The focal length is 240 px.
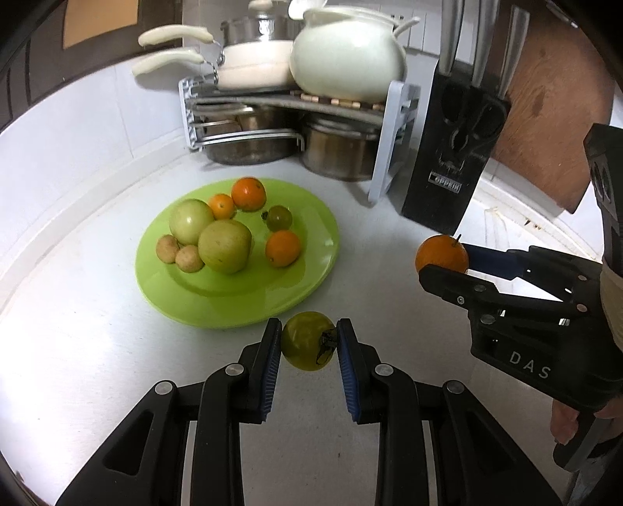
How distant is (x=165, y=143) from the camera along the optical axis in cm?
37.5

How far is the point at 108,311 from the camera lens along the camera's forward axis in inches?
7.20

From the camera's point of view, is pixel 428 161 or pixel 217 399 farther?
pixel 428 161

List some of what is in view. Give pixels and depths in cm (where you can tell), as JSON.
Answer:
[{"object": "pot rack", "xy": [393, 136], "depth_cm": 22.8}, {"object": "white pot", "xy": [347, 58]}, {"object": "black knife block", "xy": [454, 156], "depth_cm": 22.0}, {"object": "green plate", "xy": [312, 273], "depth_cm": 21.1}, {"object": "green tomato", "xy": [308, 341], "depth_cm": 10.7}]

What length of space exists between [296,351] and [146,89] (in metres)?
0.498

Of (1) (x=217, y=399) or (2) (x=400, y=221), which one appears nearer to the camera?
(1) (x=217, y=399)

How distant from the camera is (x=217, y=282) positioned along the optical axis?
212 millimetres

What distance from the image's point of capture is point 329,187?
0.345 meters

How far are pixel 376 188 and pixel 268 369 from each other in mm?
254

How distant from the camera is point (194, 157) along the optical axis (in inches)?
16.50

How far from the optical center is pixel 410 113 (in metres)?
0.267

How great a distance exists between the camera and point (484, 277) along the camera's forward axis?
0.239 metres

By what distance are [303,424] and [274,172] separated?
0.353m

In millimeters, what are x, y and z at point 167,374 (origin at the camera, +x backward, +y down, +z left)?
(-154, 89, 114)

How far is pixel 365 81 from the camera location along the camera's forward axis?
0.682ft

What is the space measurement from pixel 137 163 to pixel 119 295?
29.4cm

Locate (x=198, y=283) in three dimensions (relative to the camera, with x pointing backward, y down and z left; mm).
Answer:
(-209, 18, 104)

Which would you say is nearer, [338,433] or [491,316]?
[491,316]
